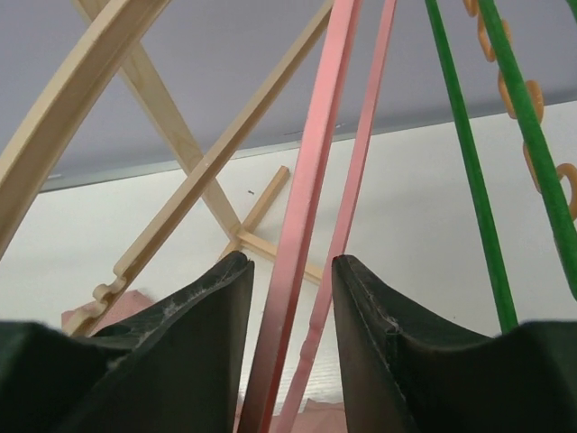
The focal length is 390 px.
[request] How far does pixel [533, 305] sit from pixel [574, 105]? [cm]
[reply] 36.7 centimetres
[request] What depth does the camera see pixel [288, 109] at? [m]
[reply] 0.634 metres
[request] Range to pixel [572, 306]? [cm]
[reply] 49.3 centimetres
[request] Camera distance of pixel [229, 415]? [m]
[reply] 0.105 metres
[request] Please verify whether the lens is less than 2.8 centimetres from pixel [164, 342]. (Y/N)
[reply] N
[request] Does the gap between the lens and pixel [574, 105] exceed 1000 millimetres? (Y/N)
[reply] N
